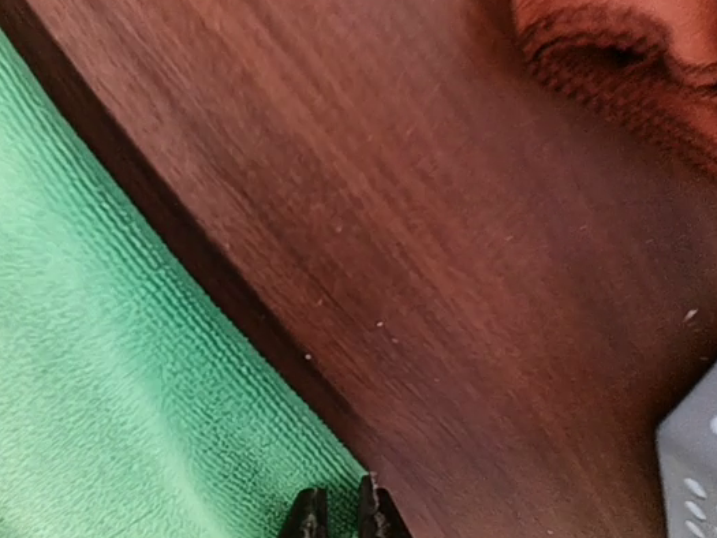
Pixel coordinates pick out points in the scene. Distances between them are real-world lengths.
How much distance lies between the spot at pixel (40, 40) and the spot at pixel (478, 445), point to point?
Looks like 13.8 cm.
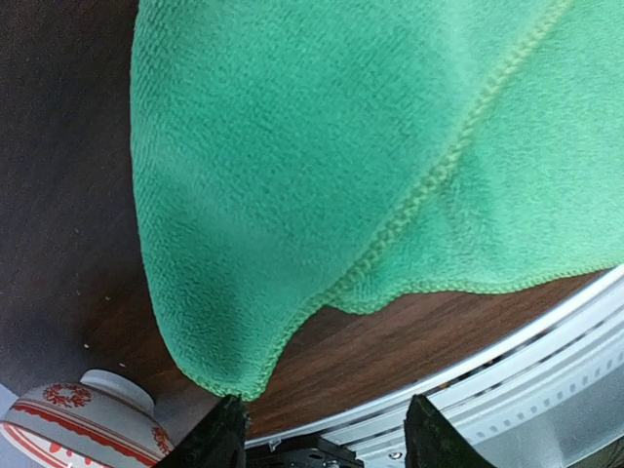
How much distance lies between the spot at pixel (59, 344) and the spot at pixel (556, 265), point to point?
Looks like 24.9 cm.
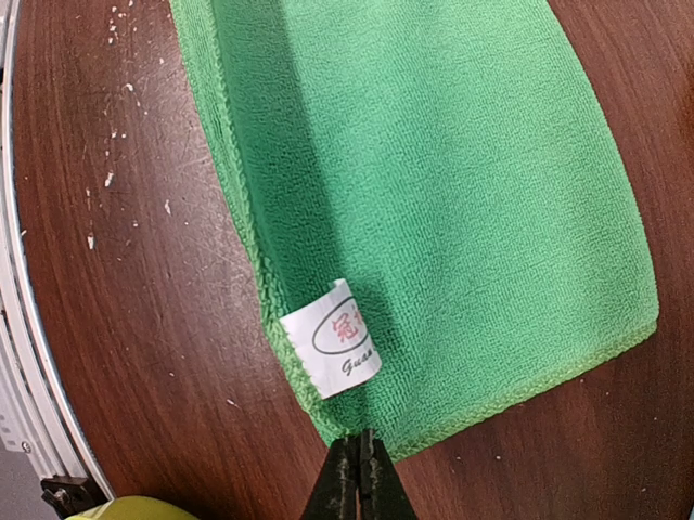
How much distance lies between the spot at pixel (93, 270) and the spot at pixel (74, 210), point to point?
Looks like 3.4 cm.
